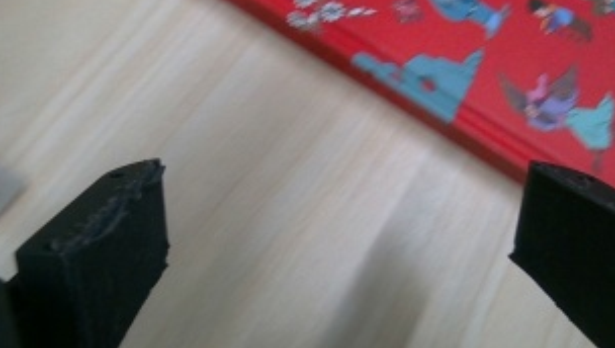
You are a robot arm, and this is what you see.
camera range to the spot at pixel (181, 154) = 0.13 meters.
measured depth of the spot at pixel (607, 79) = 0.15 meters.
the spot at pixel (187, 229) depth value = 0.13 meters.
measured depth of the spot at pixel (393, 247) = 0.13 meters.
more distant: the spot at pixel (581, 41) or the spot at pixel (7, 69) = The spot at pixel (581, 41).
the spot at pixel (365, 126) camera depth = 0.14 meters.
straight-line distance the spot at pixel (187, 229) to the spot at pixel (365, 126) = 0.06 meters.
Euclidean the spot at pixel (393, 247)–the spot at pixel (181, 154) = 0.07 meters.
